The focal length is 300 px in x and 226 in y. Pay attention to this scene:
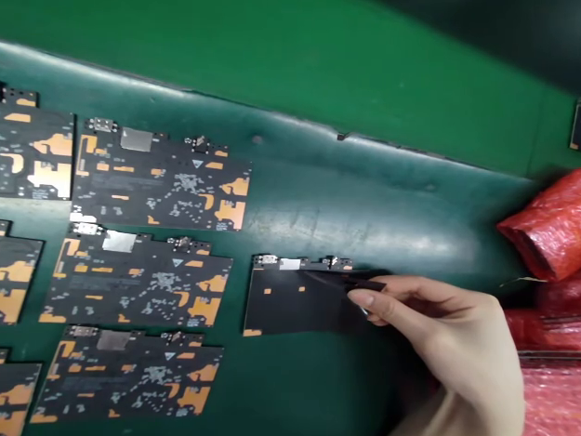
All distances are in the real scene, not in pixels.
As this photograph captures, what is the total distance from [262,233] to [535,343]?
0.242 metres

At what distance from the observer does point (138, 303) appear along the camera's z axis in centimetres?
16.9

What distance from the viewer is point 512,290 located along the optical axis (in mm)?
306

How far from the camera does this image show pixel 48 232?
0.147 m

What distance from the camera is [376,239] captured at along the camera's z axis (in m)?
0.234

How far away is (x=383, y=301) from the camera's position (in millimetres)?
203

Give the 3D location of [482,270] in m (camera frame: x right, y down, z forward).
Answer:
(0.179, 0.065, 0.288)

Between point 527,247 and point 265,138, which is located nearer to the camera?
point 265,138

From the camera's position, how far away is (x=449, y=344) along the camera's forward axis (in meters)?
0.179

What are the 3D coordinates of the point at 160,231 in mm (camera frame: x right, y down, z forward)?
(-76, 10, 169)

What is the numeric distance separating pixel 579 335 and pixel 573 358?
0.90 inches

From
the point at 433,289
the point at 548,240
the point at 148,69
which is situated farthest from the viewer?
the point at 548,240

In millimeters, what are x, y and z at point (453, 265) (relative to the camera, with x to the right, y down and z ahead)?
(144, 55, 271)

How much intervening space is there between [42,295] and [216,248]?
3.78 inches

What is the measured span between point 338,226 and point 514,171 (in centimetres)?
20.9

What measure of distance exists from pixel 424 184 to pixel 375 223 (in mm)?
61

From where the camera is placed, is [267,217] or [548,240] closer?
[267,217]

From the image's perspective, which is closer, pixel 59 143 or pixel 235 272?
pixel 59 143

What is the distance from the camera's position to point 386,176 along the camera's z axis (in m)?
0.229

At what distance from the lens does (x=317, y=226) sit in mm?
213

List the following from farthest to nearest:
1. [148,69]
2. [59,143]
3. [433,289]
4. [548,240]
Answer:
[548,240], [433,289], [148,69], [59,143]

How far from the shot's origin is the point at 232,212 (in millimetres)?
185

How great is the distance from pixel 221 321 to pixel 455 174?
237mm
